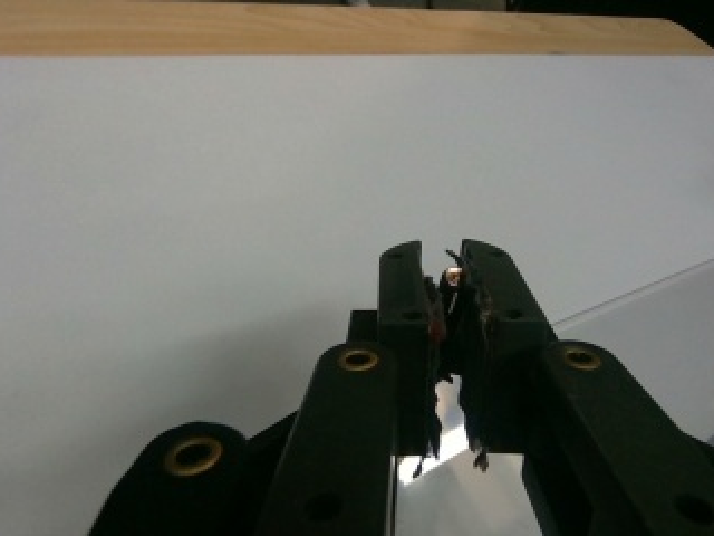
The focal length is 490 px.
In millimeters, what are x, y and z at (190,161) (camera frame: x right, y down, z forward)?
(-63, -40, 189)

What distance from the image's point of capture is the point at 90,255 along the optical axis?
15.6 cm

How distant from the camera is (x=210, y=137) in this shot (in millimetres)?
200

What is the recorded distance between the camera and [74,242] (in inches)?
6.20

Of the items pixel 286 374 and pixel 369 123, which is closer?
pixel 286 374

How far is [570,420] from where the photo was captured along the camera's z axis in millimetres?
60

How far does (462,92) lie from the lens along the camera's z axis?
0.267 m

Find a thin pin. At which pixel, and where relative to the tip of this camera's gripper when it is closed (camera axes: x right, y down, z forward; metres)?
(454, 275), offset (0.001, -0.006, -0.014)

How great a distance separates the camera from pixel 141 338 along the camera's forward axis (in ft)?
0.468

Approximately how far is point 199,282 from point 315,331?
0.040m

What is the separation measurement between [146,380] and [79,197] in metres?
0.073

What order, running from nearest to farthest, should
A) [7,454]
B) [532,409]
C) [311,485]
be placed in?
[311,485], [532,409], [7,454]

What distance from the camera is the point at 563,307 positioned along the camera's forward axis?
18.4cm

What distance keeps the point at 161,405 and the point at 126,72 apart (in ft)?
0.500

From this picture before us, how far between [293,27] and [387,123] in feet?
0.392

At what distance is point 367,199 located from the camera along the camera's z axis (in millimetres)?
197

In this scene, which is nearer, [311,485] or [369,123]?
[311,485]

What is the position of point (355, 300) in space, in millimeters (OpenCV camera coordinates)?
(0, 11, 166)
